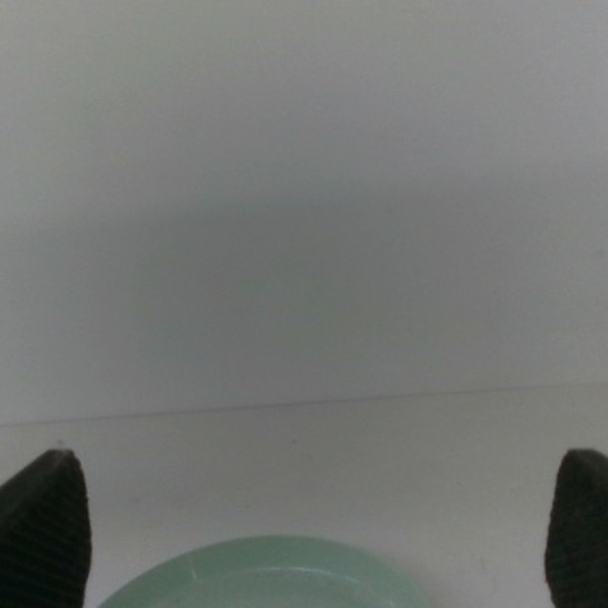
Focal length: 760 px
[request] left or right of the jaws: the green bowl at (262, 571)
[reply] Left.
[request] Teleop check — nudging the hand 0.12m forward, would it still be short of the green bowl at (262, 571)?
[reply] Yes.
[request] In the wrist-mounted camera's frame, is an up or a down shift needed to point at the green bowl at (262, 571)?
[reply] Down.
